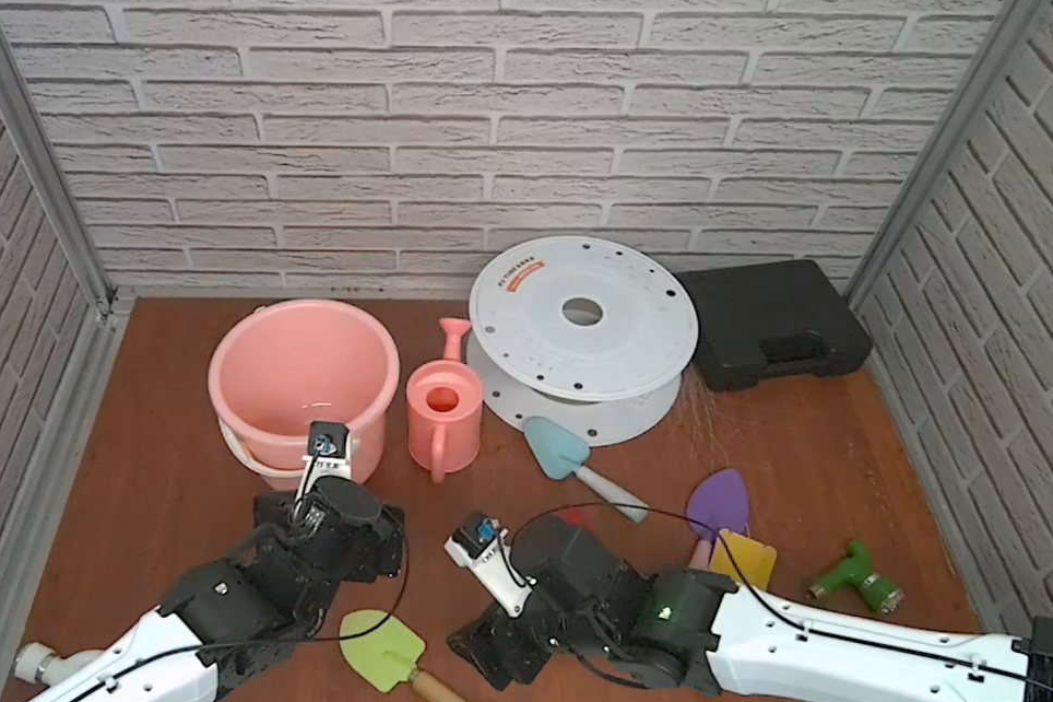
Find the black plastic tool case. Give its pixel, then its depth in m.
(759, 322), 1.081 m
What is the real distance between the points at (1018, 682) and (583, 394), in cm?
58.4
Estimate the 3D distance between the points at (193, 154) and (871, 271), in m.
1.00
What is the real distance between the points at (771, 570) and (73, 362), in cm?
100.6
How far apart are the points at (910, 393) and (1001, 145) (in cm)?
35.0
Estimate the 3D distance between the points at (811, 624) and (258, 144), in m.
0.88
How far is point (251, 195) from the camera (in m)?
1.12
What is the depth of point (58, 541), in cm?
97.0
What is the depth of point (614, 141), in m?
1.06
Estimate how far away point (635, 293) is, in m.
1.10
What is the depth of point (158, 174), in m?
1.10
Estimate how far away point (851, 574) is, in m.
0.92
